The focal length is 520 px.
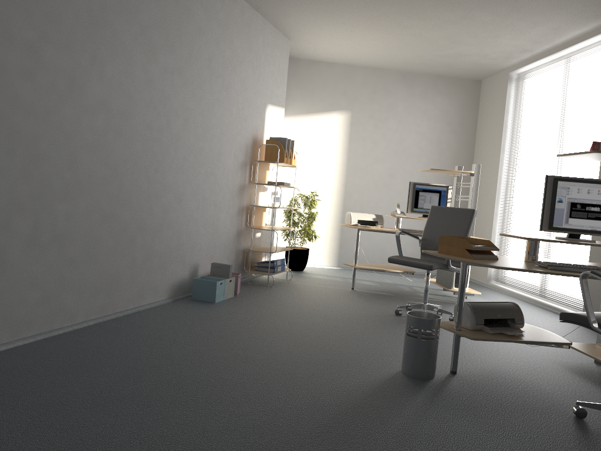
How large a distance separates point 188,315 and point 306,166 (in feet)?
12.8

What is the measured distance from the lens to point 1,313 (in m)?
3.00

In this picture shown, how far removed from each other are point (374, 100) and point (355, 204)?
155 cm

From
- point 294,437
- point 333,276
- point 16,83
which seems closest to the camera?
point 294,437

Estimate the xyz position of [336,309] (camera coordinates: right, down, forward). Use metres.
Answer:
(0.33, 0.79, 4.86)

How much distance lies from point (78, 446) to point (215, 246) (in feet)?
11.1

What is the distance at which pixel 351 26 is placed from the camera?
19.3 ft

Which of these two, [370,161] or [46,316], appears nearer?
[46,316]

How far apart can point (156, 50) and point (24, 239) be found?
1851 mm

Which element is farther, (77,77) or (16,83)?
(77,77)

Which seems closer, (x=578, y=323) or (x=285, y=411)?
(x=285, y=411)

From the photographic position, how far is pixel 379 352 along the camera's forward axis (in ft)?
11.8

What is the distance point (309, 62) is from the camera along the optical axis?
7507mm

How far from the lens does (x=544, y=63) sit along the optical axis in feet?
21.3

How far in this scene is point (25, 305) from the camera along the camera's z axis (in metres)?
3.15

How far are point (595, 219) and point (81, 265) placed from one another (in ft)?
11.4

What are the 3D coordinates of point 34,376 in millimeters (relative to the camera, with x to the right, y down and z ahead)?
(-1357, 769, 2660)

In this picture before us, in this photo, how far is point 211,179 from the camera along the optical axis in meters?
5.12

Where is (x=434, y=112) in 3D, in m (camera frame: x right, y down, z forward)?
(2.00, -1.69, 7.79)

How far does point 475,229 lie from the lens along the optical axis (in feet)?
25.2

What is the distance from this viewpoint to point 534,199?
6326mm

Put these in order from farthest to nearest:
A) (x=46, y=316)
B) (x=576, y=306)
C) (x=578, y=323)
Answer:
(x=576, y=306) → (x=46, y=316) → (x=578, y=323)

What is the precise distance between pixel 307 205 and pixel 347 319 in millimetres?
2764
